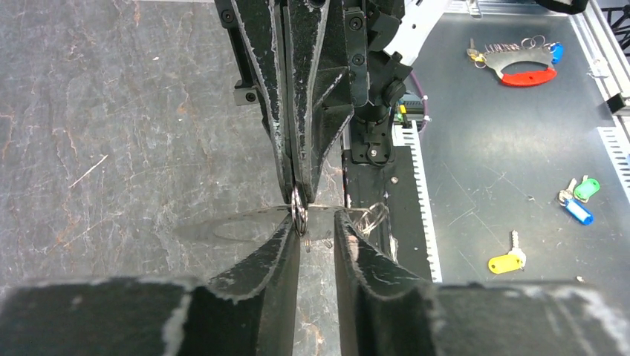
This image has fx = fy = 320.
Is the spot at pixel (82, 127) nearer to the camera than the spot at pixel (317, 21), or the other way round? the spot at pixel (317, 21)
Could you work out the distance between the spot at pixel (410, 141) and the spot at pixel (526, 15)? 42.9 cm
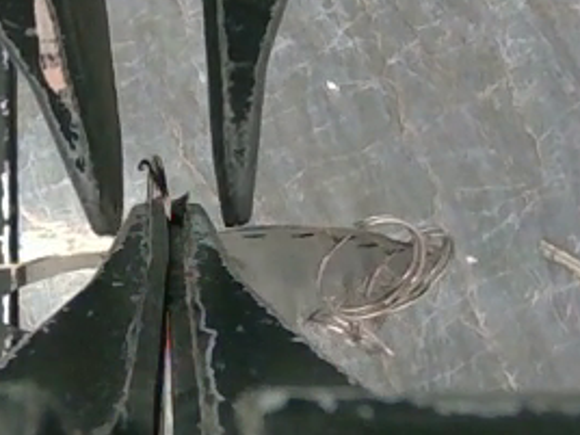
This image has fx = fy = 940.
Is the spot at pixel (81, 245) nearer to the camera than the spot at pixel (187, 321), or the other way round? the spot at pixel (187, 321)
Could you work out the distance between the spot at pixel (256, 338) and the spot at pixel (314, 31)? 39.5 cm
